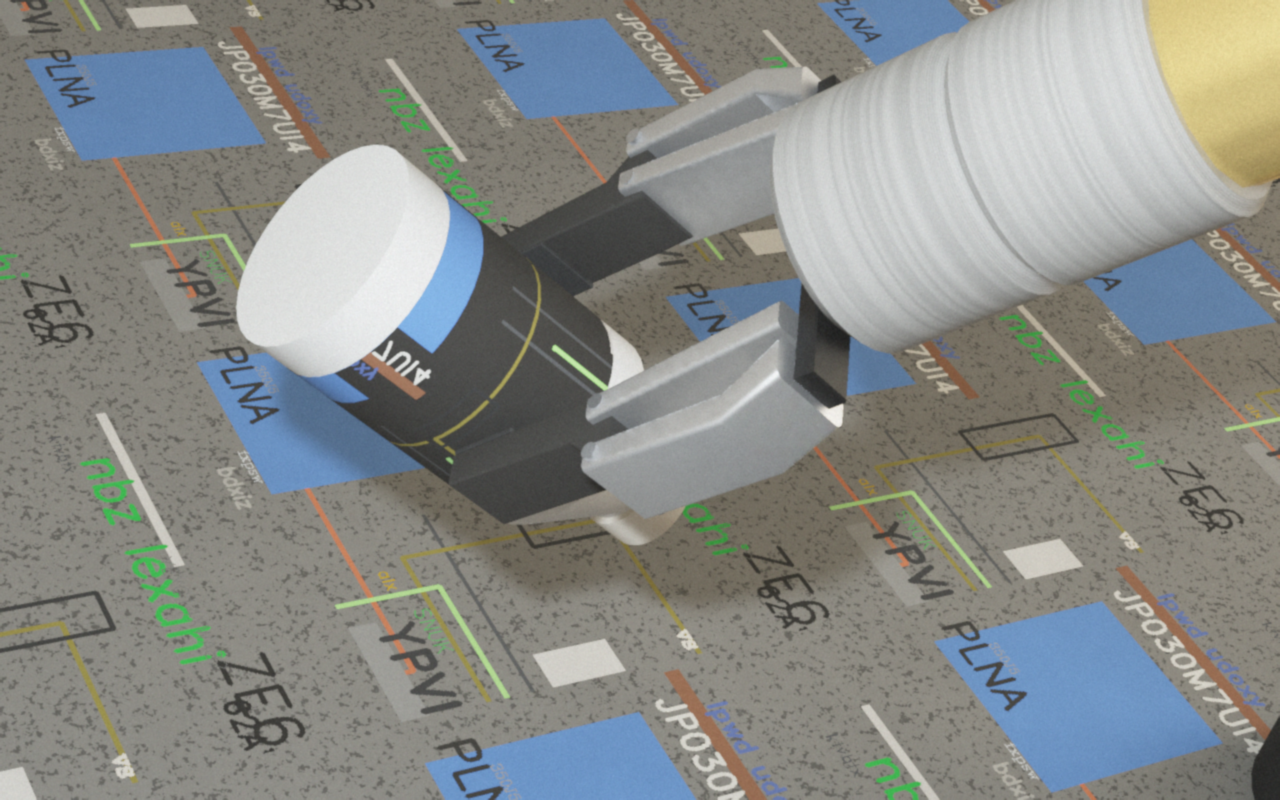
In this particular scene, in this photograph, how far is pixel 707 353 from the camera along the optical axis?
588mm

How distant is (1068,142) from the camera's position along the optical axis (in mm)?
532

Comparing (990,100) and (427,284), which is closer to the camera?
(990,100)

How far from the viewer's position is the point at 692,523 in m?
0.967

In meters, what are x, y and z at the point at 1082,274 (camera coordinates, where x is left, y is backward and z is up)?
(-0.102, -0.561, 0.029)

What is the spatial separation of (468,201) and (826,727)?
0.330 metres

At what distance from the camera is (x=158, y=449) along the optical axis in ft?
3.040

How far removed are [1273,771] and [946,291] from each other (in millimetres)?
408

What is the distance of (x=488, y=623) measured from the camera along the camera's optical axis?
896mm

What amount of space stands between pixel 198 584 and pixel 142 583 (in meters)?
0.020

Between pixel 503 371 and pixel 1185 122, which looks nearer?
pixel 1185 122

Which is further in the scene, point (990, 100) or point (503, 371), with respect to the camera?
point (503, 371)

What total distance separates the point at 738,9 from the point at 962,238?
769 millimetres

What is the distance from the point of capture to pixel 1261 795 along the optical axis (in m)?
0.908

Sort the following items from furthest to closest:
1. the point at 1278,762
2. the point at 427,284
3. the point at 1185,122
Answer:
the point at 1278,762, the point at 427,284, the point at 1185,122

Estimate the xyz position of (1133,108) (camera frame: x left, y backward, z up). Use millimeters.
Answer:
(-106, -523, 62)

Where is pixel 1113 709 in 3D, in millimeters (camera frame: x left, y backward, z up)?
(-183, -940, -119)

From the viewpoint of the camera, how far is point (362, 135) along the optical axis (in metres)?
1.124

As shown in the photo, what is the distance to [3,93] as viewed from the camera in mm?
1083

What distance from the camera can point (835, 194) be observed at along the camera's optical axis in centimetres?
56.5

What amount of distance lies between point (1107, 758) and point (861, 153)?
1.390 feet

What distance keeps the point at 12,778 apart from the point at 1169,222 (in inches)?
17.20

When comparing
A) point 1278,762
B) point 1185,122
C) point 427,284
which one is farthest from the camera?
point 1278,762
